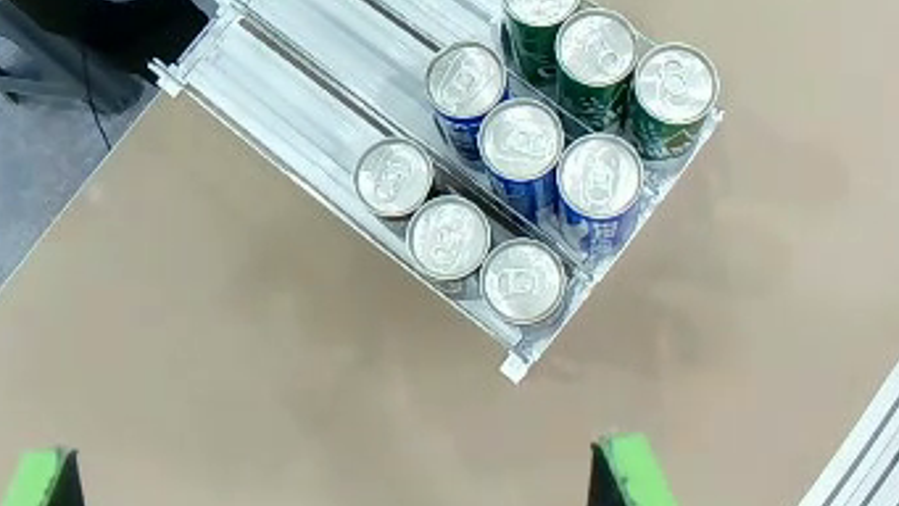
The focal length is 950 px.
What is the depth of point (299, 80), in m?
0.76
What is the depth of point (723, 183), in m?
0.66
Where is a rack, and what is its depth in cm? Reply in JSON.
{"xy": [309, 64], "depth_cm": 76.0}
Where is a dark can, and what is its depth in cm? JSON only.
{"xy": [467, 72], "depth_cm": 57.9}
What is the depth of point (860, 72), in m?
0.66
